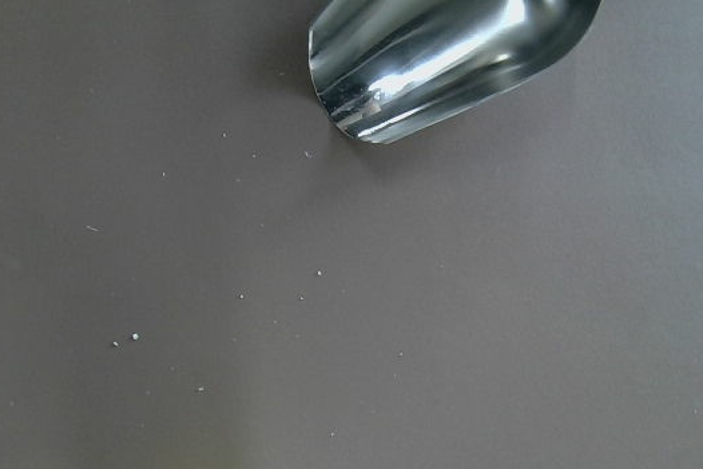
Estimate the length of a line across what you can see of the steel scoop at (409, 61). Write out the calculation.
Physical size ≈ 12.2 cm
Edge pixels: (308, 61), (556, 61)
Size in the image = 556 - 308 = 248 px
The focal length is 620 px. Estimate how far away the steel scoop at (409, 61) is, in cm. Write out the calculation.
Depth = focal length × physical size / size in the image = 620 × 12.2 / 248 = 30.5 cm
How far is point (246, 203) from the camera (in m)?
0.33
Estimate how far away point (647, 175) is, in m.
0.34
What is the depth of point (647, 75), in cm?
33.3
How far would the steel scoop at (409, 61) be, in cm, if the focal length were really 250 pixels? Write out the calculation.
Depth = focal length × physical size / size in the image = 250 × 12.2 / 248 = 12.3 cm
